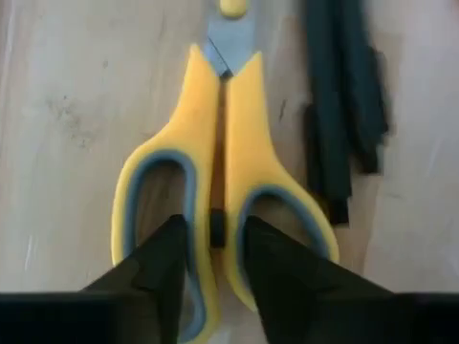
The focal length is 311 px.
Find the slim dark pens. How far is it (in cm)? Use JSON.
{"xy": [344, 91], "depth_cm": 9.2}
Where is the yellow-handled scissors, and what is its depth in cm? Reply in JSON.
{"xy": [249, 143], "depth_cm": 8.8}
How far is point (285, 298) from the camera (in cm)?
7.1
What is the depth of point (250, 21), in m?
0.092
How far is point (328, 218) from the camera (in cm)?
9.4
